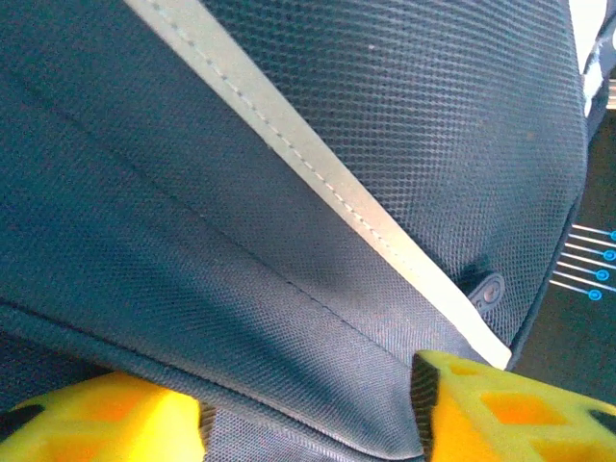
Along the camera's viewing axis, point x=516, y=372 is 71 cm out.
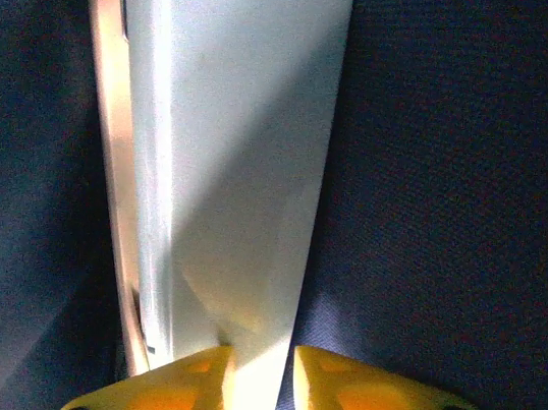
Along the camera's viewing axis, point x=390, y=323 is 7 cm out.
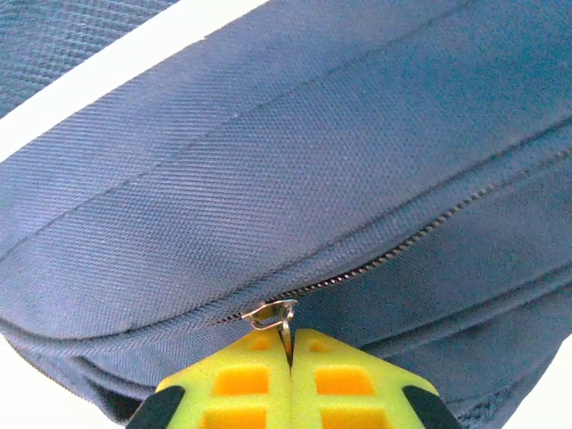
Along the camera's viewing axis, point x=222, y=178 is 8 cm out.
